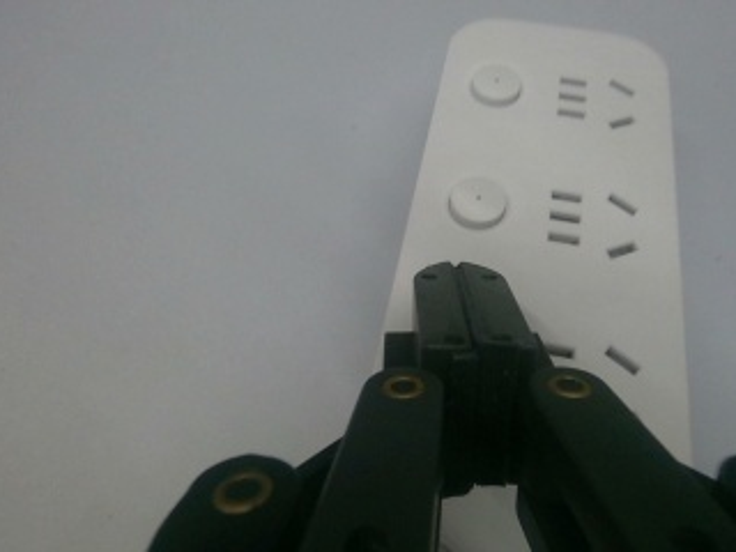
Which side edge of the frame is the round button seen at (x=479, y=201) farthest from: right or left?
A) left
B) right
A
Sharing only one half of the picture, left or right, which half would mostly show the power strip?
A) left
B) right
B
